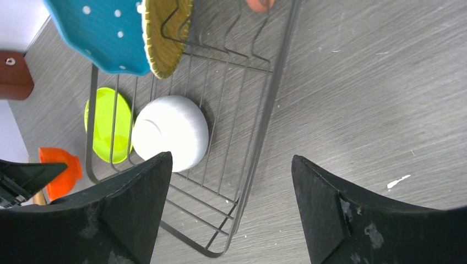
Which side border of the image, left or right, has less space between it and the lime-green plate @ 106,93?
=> Left.
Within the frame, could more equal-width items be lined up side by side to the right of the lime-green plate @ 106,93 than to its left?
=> Yes.
